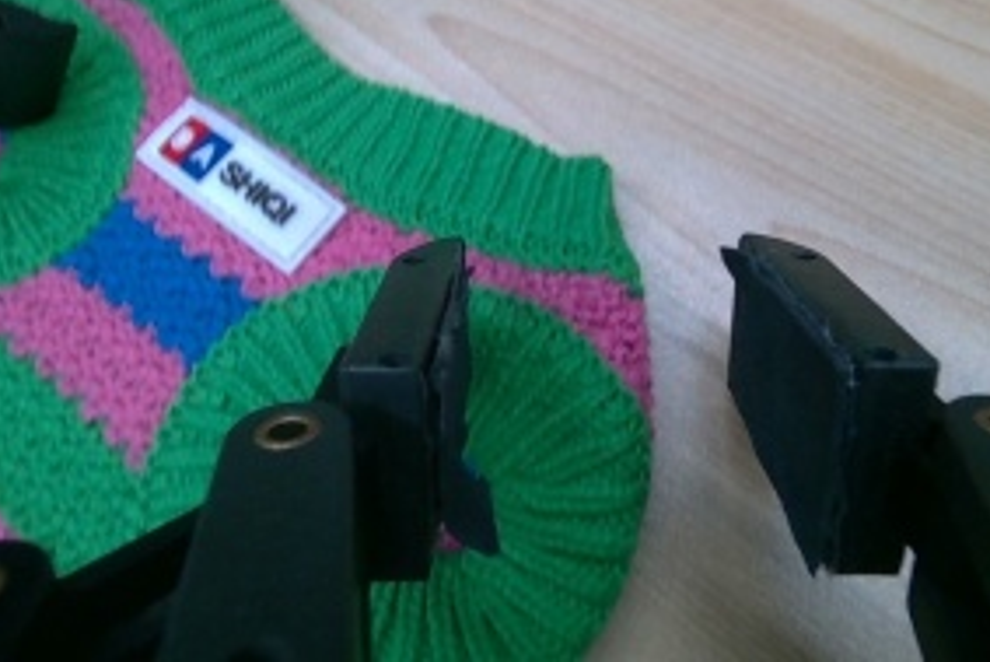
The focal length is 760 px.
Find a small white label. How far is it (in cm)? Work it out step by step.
Location: (232, 176)
Edge pixels: (215, 215), (265, 148)
Size in pixels = √((265 - 215)² + (215 - 148)²) = 84 px
True size ≈ 1.4 cm
Distance from the camera = focal length × true size / size in pixels = 760 × 1.4 / 84 = 12.7 cm
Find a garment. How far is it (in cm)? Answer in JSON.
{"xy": [47, 323], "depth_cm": 12.0}
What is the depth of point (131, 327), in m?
0.118
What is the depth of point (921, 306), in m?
0.116
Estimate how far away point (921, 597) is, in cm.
6.7
